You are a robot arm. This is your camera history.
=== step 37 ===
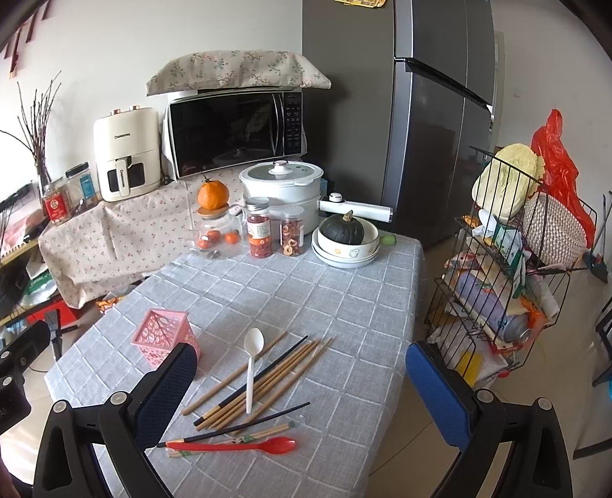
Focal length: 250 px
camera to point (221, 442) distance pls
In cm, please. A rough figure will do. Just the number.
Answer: 25
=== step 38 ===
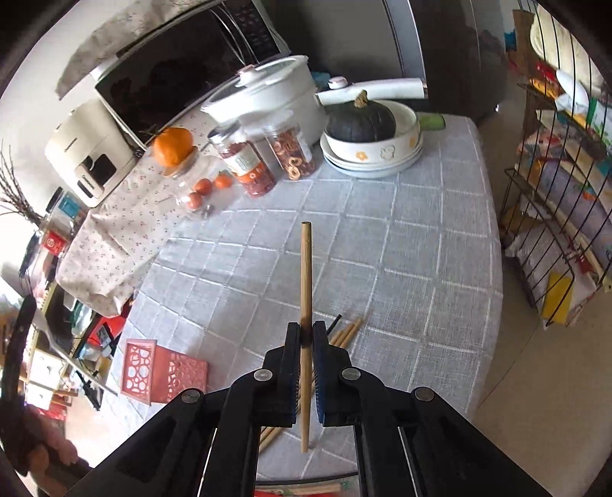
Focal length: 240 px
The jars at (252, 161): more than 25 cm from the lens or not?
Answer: yes
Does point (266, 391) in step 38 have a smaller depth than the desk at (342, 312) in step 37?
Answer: yes
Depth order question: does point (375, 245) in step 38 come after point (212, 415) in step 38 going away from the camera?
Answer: yes
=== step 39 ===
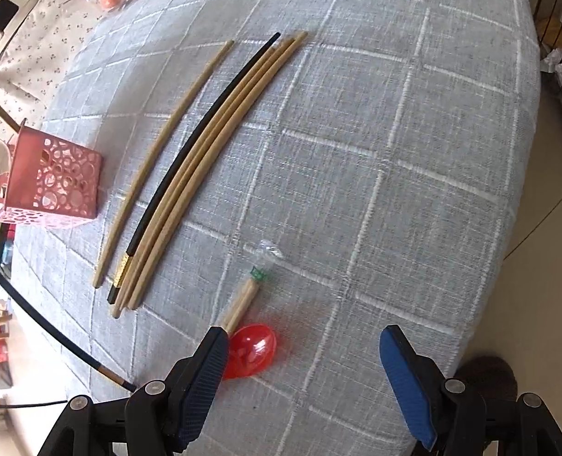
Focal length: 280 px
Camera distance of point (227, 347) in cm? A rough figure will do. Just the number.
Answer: 11
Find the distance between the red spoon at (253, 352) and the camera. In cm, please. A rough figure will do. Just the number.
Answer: 15
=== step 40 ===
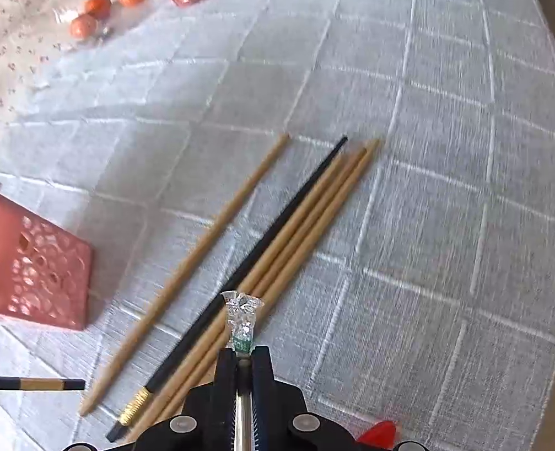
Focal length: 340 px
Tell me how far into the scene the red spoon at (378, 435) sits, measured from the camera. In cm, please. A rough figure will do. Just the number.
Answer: 14
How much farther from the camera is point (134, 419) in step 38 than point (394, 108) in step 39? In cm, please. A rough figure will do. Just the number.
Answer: 14
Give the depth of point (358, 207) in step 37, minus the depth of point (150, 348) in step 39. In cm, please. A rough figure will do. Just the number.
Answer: 47
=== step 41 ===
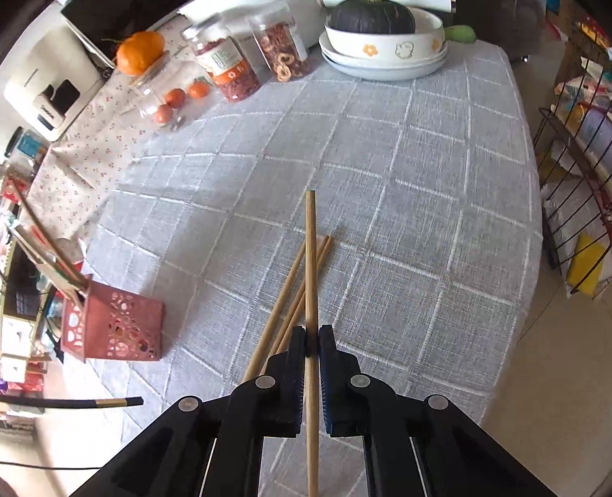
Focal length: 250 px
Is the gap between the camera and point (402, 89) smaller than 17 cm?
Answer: no
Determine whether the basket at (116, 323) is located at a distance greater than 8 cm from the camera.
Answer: yes
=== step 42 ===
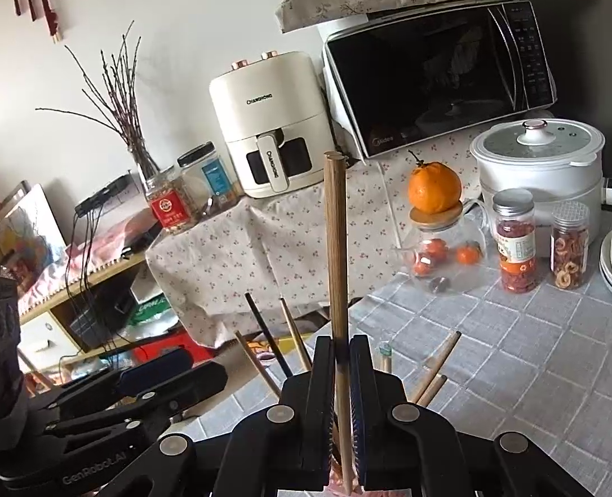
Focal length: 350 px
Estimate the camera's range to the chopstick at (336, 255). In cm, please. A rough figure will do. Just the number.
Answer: 10
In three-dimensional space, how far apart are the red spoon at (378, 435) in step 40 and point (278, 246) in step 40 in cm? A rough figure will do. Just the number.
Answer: 12
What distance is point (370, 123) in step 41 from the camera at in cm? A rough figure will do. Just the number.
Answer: 23
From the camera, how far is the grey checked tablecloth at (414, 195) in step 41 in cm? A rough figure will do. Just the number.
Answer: 20
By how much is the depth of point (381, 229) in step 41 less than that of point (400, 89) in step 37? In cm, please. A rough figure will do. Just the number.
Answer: 43
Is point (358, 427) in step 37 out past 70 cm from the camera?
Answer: no
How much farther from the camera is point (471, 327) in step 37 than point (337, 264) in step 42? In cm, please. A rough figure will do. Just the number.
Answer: 38
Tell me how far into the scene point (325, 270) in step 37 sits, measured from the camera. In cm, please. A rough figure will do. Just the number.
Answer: 59
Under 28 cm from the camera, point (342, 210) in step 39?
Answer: yes
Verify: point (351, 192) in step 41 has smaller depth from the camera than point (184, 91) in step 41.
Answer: yes
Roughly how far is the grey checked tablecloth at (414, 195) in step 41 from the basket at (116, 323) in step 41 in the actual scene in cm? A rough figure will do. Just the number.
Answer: 29
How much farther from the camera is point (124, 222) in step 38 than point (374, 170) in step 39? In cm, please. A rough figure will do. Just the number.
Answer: 40
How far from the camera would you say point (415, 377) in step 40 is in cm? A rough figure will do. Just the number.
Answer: 15
